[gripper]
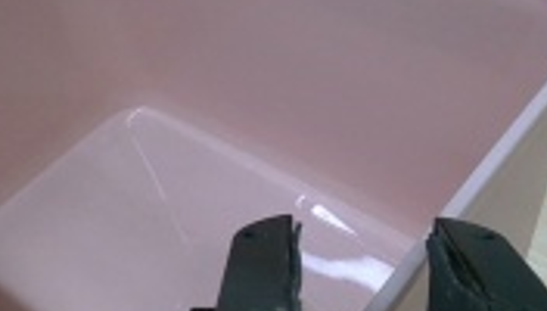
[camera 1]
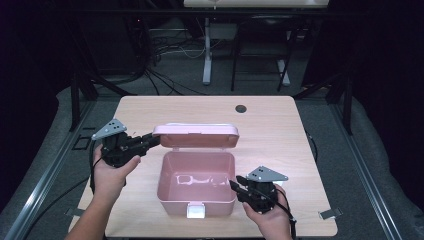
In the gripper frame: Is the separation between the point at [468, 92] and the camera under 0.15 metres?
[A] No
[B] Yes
A

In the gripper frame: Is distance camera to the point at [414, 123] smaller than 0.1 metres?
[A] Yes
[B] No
B

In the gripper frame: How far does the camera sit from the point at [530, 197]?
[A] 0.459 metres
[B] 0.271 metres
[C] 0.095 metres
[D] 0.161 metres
D

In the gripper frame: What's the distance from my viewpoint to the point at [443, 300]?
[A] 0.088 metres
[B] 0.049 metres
A

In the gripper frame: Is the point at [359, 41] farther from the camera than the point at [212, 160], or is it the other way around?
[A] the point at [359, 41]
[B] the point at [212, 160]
B

